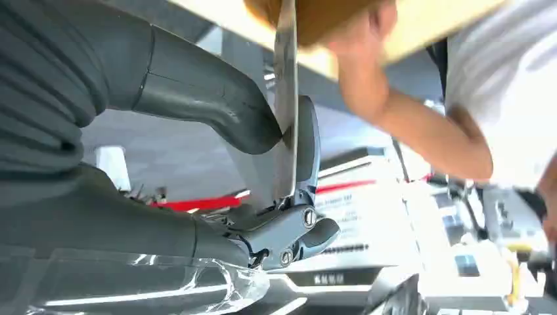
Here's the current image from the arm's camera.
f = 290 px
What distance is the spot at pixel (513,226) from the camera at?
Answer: Its depth is about 1467 millimetres.
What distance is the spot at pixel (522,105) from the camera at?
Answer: Its depth is about 591 millimetres.
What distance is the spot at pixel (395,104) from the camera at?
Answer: Its depth is about 583 millimetres.
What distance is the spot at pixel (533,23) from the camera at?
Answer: Its depth is about 588 millimetres.
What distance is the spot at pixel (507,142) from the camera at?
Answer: Its depth is about 613 millimetres.
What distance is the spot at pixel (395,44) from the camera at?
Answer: Its depth is about 567 millimetres.
